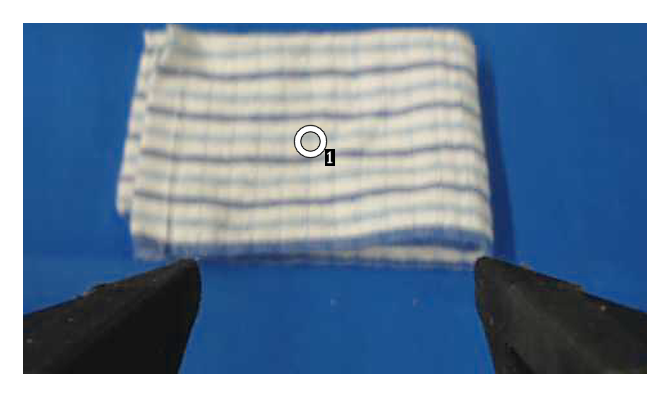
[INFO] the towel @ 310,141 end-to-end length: 190 mm
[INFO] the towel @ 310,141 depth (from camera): 412 mm
